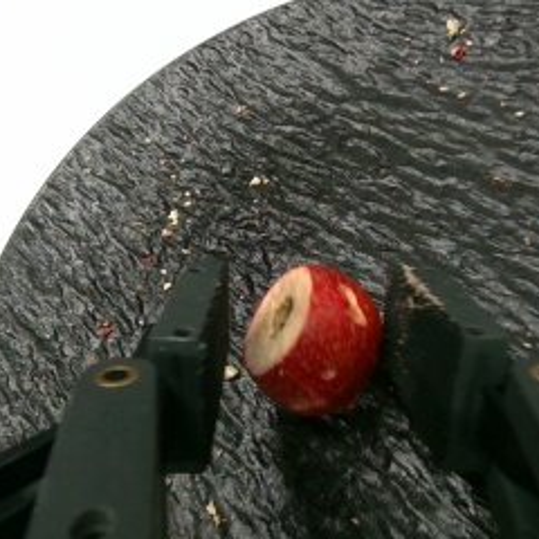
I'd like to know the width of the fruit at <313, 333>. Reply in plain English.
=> For the fruit at <313, 333>, the width is 2.4 centimeters.
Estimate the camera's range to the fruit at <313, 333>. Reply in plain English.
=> The fruit at <313, 333> is at a depth of 8.6 centimeters.
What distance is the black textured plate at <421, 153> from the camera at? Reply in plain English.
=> The z-distance from the camera to the black textured plate at <421, 153> is 13.7 centimeters.
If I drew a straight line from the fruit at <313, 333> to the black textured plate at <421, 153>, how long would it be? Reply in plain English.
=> The distance from the fruit at <313, 333> to the black textured plate at <421, 153> is 7.5 centimeters.
